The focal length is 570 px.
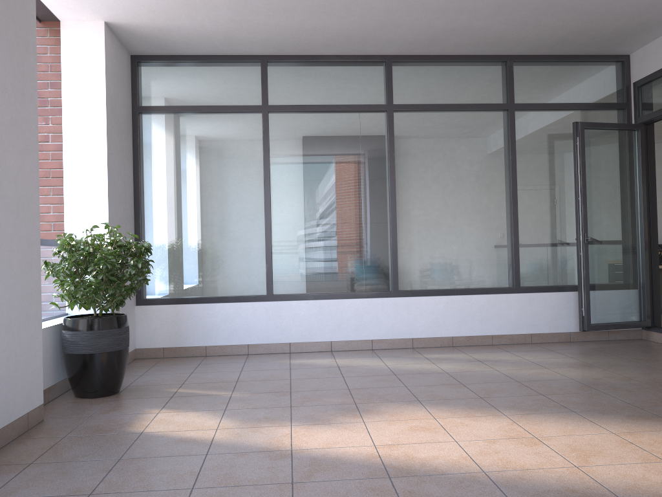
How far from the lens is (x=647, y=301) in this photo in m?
5.64

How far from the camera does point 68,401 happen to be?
3817 mm

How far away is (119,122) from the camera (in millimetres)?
5065

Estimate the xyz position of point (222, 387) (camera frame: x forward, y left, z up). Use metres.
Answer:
(4.12, 0.78, -1.00)

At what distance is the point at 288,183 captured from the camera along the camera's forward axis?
5616 millimetres

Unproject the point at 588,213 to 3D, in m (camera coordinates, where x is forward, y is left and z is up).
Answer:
(5.55, -2.49, 0.33)

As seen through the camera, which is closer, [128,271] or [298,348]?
[128,271]

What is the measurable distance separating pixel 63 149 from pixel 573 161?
479cm

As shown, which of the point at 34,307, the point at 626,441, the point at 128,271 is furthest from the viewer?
the point at 128,271

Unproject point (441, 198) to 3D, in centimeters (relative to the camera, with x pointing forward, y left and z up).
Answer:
(573, -111, 50)

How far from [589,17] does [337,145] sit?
2.48 m

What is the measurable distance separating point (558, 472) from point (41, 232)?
4133 millimetres

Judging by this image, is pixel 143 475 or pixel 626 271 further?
pixel 626 271

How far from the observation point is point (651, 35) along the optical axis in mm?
5367

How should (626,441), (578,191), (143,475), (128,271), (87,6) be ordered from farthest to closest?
1. (578,191)
2. (87,6)
3. (128,271)
4. (626,441)
5. (143,475)

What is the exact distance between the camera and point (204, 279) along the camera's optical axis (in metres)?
5.54

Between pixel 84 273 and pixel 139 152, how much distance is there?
1915 mm

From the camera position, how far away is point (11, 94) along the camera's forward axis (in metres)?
3.07

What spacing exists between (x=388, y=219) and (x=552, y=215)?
5.52 ft

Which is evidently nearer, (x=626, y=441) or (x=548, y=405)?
(x=626, y=441)

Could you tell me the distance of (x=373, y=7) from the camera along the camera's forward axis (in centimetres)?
459

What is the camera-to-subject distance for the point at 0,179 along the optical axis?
9.64 feet

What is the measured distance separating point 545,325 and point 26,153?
15.6 ft
